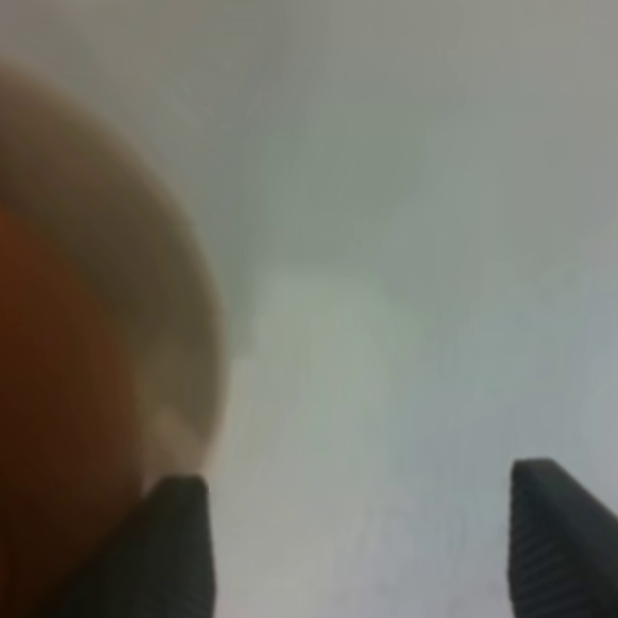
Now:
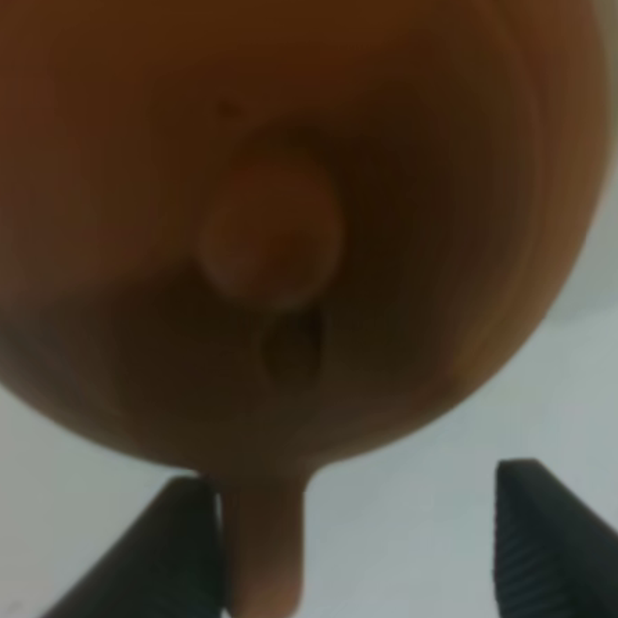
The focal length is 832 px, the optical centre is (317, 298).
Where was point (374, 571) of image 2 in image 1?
out of view
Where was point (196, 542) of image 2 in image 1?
on the gripper
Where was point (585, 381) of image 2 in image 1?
[259, 577]
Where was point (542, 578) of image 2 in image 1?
on the gripper
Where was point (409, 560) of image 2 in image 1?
out of view
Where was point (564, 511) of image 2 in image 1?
on the gripper
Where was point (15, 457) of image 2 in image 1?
out of view
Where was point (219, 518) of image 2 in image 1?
on the gripper
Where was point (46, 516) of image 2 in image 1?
out of view
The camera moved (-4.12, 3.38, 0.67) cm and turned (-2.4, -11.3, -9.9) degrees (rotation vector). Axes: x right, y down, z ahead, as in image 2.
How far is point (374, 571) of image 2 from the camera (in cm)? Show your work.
Match in image 1: out of view, so can't triangulate
Depth by eye: about 18.7 cm
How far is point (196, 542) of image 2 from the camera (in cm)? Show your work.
Match in image 1: it moves with the camera, so can't triangulate
Depth by eye: about 9.5 cm
